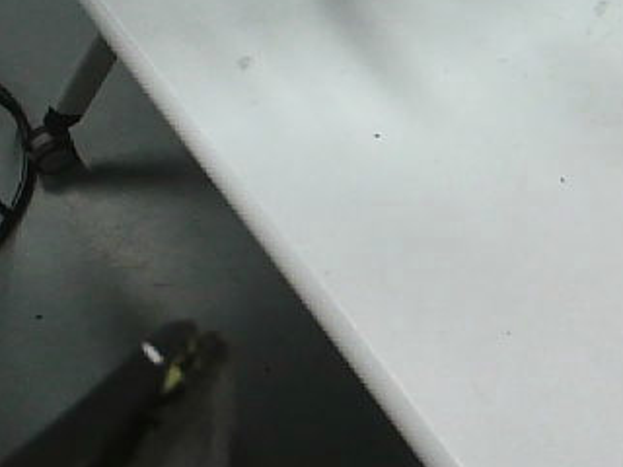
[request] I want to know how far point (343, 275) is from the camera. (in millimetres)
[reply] Its depth is about 495 millimetres.
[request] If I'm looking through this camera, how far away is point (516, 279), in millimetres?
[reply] Roughly 486 millimetres from the viewpoint.
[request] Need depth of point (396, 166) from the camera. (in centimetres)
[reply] Approximately 52.6 centimetres.
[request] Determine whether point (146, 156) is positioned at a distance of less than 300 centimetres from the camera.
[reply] yes
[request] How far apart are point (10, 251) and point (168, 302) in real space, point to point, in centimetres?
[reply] Somewhere around 24.0 centimetres.
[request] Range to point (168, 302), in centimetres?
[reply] Its depth is about 134.7 centimetres.
